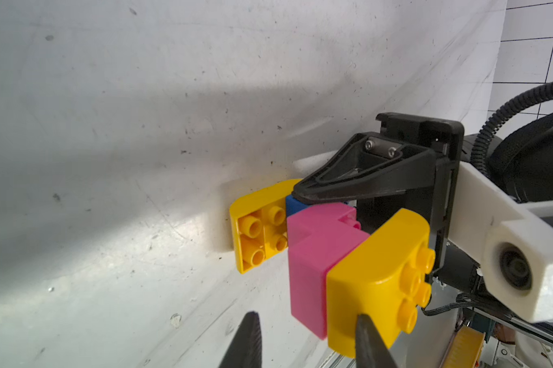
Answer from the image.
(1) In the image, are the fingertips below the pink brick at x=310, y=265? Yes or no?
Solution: yes
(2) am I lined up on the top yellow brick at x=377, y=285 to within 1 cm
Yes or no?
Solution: no
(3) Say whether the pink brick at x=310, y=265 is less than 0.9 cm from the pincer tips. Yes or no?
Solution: no
